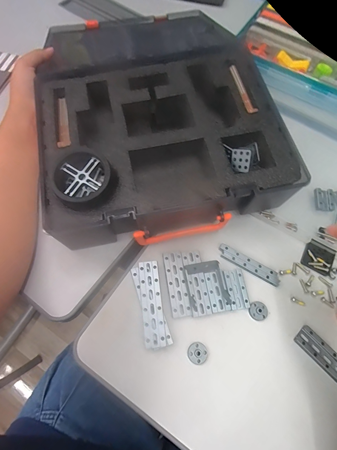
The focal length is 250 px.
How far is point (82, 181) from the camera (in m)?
0.258
